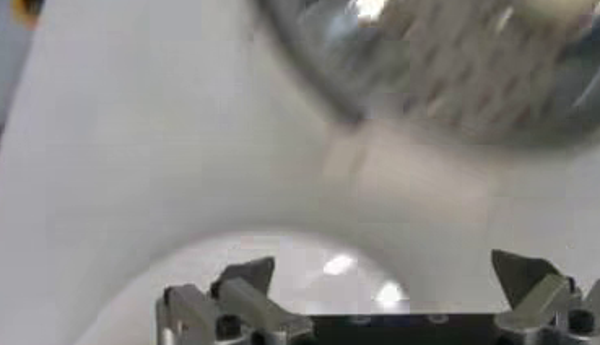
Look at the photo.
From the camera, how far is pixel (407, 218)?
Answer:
about 49.1 cm
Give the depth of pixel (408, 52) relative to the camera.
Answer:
about 33.8 cm
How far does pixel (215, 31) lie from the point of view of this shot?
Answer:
about 46.7 cm
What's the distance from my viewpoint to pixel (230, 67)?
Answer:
about 46.8 cm
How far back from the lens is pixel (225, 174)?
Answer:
about 46.5 cm
